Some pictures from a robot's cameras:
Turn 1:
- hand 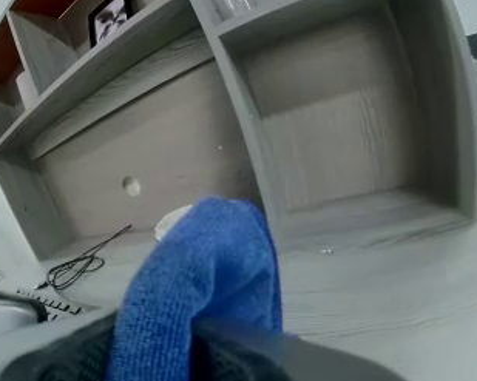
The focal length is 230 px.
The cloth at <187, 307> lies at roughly 8cm from the camera.
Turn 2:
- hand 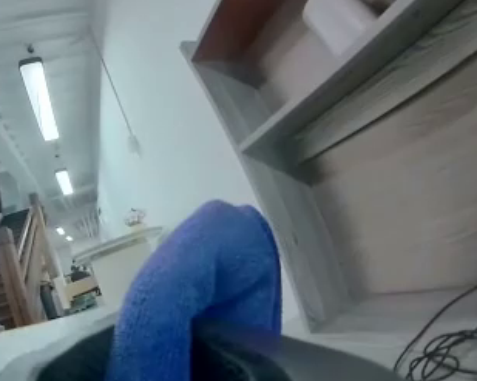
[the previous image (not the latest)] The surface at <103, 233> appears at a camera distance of 55cm.
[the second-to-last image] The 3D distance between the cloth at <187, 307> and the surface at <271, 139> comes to 34cm.
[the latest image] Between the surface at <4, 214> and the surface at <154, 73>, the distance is 411cm.
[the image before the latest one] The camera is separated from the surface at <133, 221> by 52cm.
